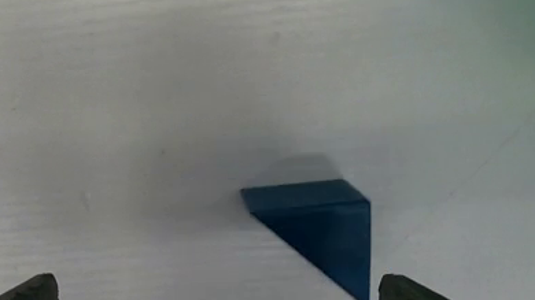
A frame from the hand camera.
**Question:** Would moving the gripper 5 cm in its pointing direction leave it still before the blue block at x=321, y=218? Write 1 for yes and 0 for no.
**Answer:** 0

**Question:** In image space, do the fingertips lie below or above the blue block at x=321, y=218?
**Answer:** In the camera image, the fingertips are below the blue block at x=321, y=218.

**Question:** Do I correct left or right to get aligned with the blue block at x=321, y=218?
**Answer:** I'd say right.

